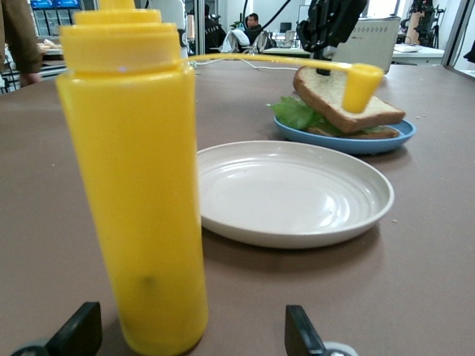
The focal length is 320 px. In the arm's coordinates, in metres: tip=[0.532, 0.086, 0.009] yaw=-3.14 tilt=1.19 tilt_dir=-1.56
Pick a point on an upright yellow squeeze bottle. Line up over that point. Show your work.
Upright yellow squeeze bottle: pixel (133, 179)
Spot straight below the gripper: (196, 310)
Offset right in the image ≈ -0.015 m
Offset up in the image ≈ -0.019 m (measured parallel to the ground, though from here the point appears above the landing spot)
Image right, in the arm's axes = (cos(yaw), sin(yaw)) = (cos(-3.14), sin(-3.14)) = (-1.000, -0.002)
Image up, in the arm's axes = (-sin(yaw), cos(yaw)) = (0.002, -1.000)
Move = offset right · image right + offset up · image up = -0.015 · (-1.000, -0.002) + (-0.019) · (0.002, -1.000) = (0.015, 0.019) m
New position = tip + move = (0.532, 0.086) + (0.015, 0.019) = (0.547, 0.105) m
Length of the move = √(0.015² + 0.019²) = 0.024 m
Lined up to begin with (within 0.02 m)? 0.024 ≥ 0.02, so no
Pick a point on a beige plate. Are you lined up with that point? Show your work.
Beige plate: pixel (292, 191)
Spot straight below the gripper: (196, 310)
Offset right in the image ≈ 0.087 m
Offset up in the image ≈ 0.159 m
Image right, in the arm's axes = (cos(yaw), sin(yaw)) = (cos(-3.14), sin(-3.14)) = (-1.000, -0.002)
Image up, in the arm's axes = (-sin(yaw), cos(yaw)) = (0.002, -1.000)
Move = offset right · image right + offset up · image up = 0.087 · (-1.000, -0.002) + 0.159 · (0.002, -1.000) = (-0.087, -0.159) m
New position = tip + move = (0.532, 0.086) + (-0.087, -0.159) = (0.445, -0.073) m
Length of the move = √((-0.087)² + (-0.159)²) = 0.181 m
Lined up (within 0.02 m)? 0.181 ≥ 0.02, so no
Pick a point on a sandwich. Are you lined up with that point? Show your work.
Sandwich: pixel (330, 97)
Spot straight below the gripper: (196, 310)
Offset right in the image ≈ 0.171 m
Offset up in the image ≈ 0.317 m
Image right, in the arm's axes = (cos(yaw), sin(yaw)) = (cos(-3.14), sin(-3.14)) = (-1.000, -0.002)
Image up, in the arm's axes = (-sin(yaw), cos(yaw)) = (0.002, -1.000)
Move = offset right · image right + offset up · image up = 0.171 · (-1.000, -0.002) + 0.317 · (0.002, -1.000) = (-0.170, -0.317) m
New position = tip + move = (0.532, 0.086) + (-0.170, -0.317) = (0.362, -0.231) m
Length of the move = √((-0.170)² + (-0.317)²) = 0.360 m
Lined up (within 0.02 m)? 0.360 ≥ 0.02, so no
